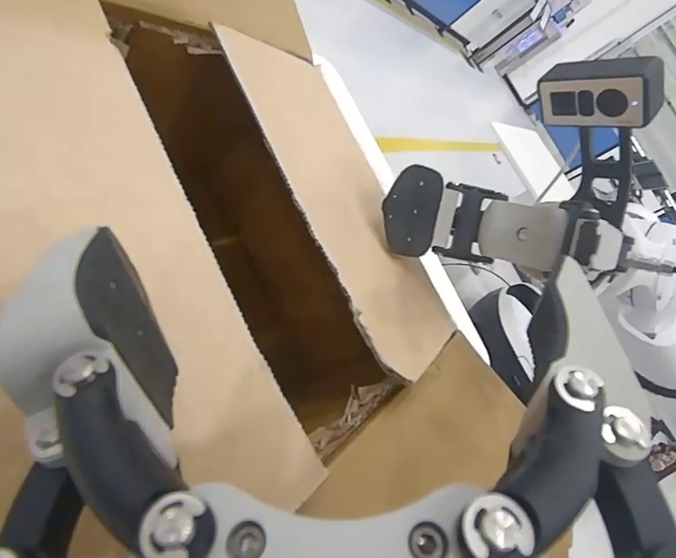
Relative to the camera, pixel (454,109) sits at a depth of 3.661 metres.
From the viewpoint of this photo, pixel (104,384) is 0.077 metres away.
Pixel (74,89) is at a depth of 0.157 metres.
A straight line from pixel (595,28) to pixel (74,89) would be 6.331 metres long.
